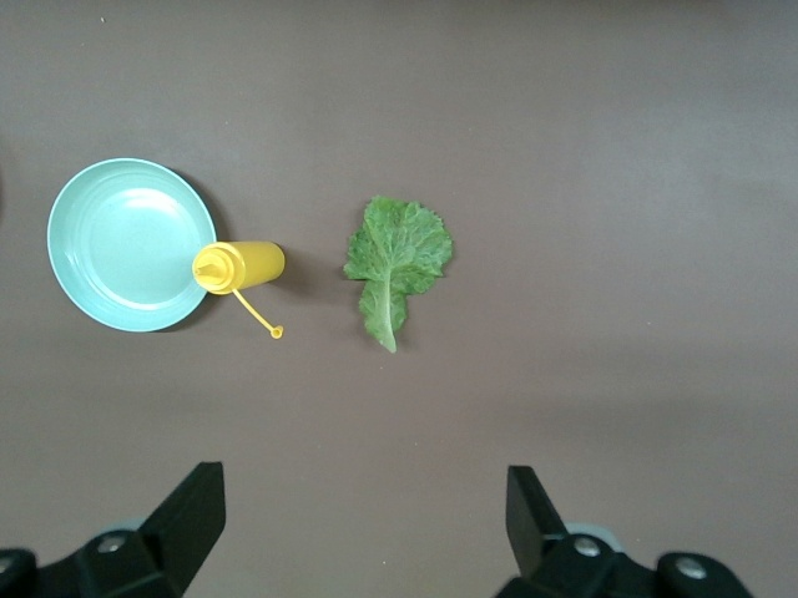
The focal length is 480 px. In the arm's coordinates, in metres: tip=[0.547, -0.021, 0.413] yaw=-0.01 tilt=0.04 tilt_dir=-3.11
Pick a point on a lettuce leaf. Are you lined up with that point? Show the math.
Lettuce leaf: at (397, 257)
Spot straight below the gripper: (404, 311)
Offset right in the image: about -0.007 m
Offset up in the image: about 0.063 m
Image right, in the arm's axes = (cos(yaw), sin(yaw)) = (cos(-0.01), sin(-0.01)) = (1.000, -0.010)
Image up, in the arm's axes = (-sin(yaw), cos(yaw)) = (0.010, 1.000)
Move = offset right * image right + offset up * image up = -0.007 * (1.000, -0.010) + 0.063 * (0.010, 1.000) = (-0.006, 0.063) m
Goal = tip + move = (0.547, -0.021) + (-0.006, 0.063) = (0.541, 0.042) m
Length of the move = sqrt((-0.006)^2 + 0.063^2) = 0.063 m
Lined up (within 0.02 m)? 0.063 >= 0.02, so no
